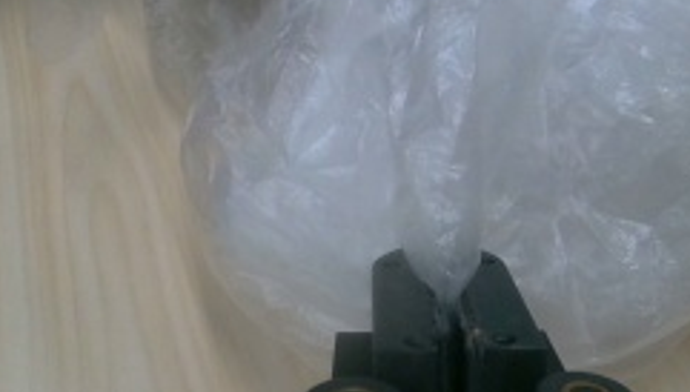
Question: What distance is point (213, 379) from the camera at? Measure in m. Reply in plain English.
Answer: Measured from the camera, point (213, 379) is 0.149 m away.

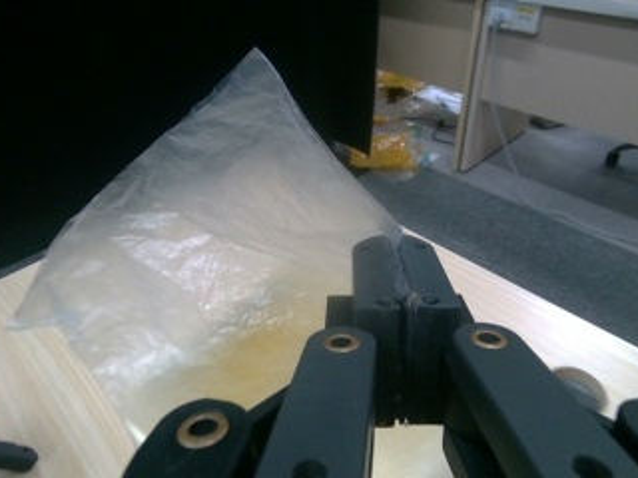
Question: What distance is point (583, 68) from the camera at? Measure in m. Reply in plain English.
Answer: Measured from the camera, point (583, 68) is 1.322 m away.

